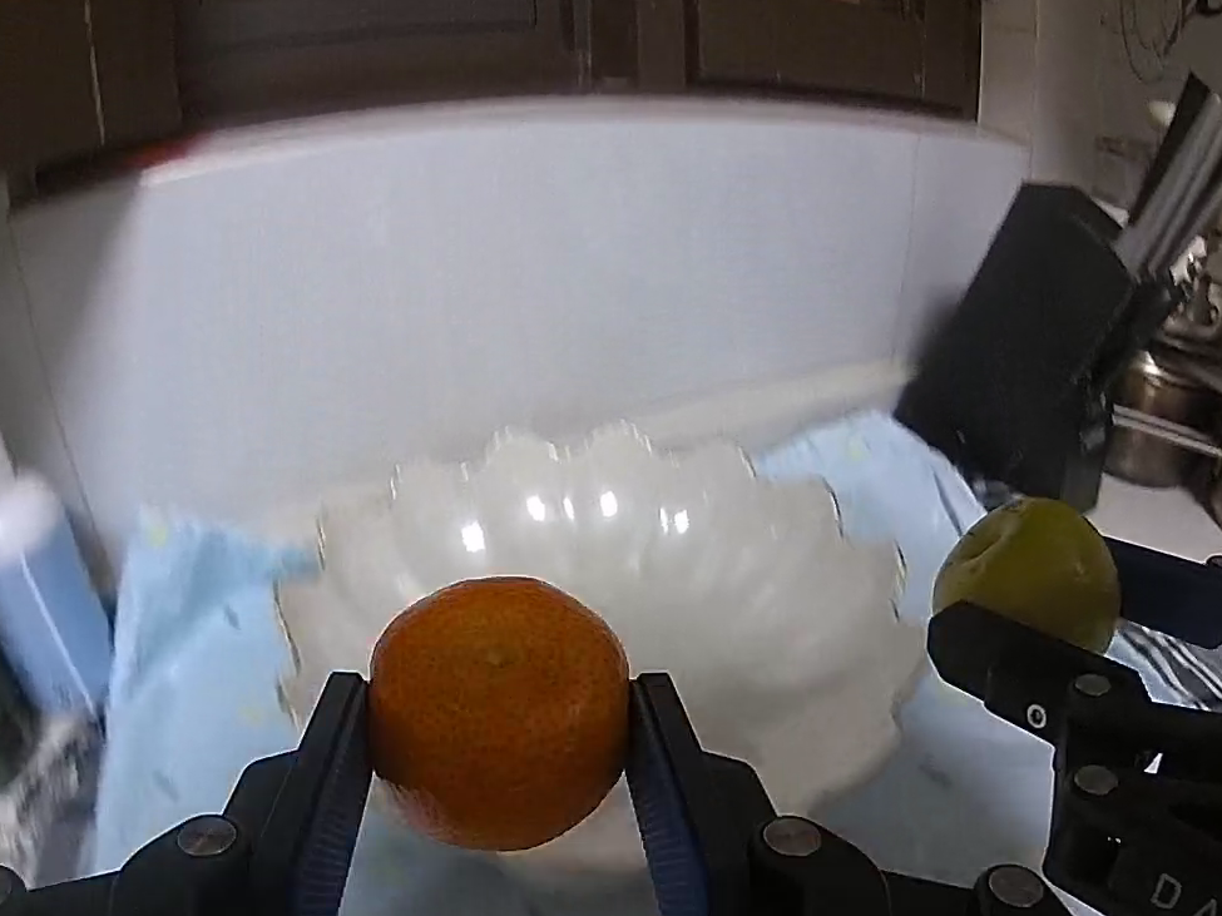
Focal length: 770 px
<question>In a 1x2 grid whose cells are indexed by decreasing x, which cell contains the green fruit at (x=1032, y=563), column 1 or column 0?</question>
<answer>column 0</answer>
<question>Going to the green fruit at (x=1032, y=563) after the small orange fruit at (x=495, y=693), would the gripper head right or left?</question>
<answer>right</answer>
